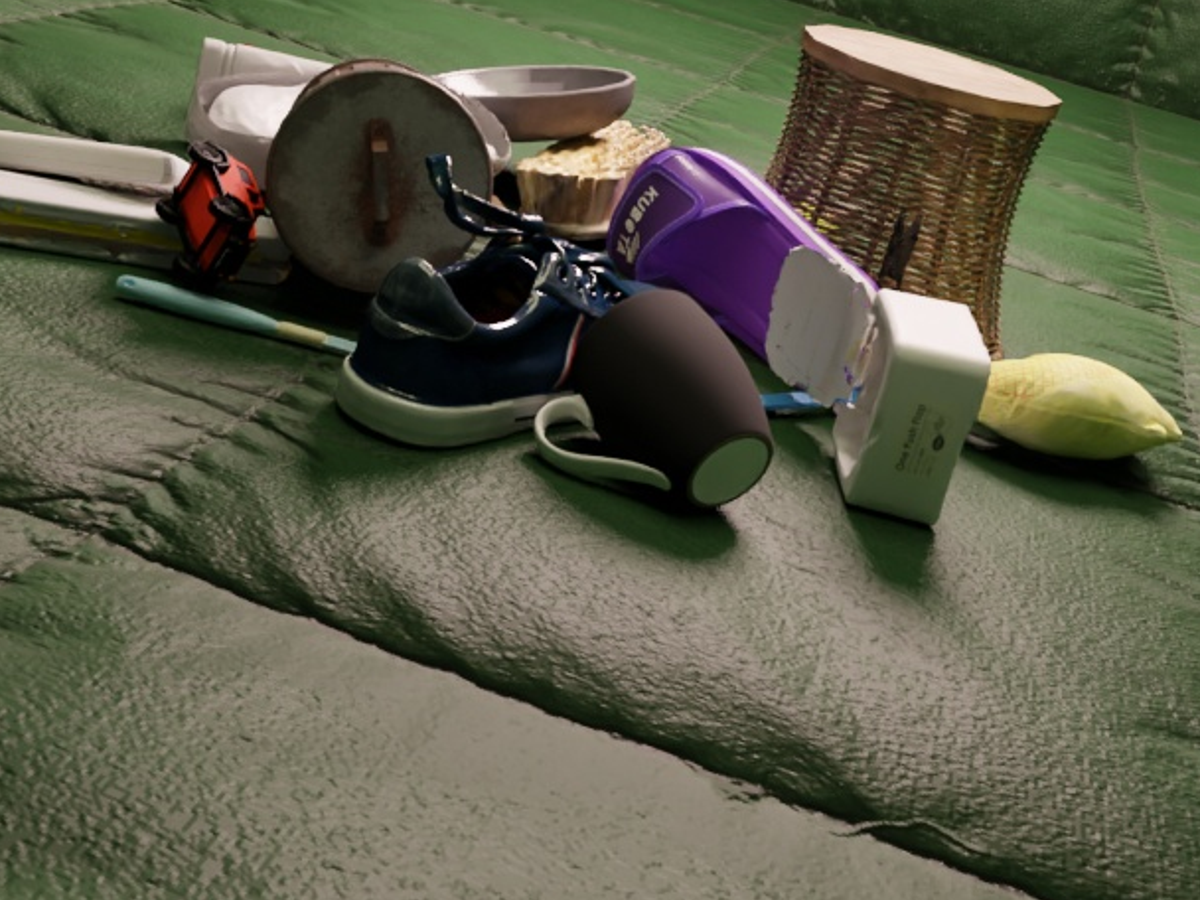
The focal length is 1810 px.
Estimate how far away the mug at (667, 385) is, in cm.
94.8
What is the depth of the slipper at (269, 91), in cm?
130.5
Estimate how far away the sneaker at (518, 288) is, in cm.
102.5
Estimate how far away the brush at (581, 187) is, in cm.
143.4
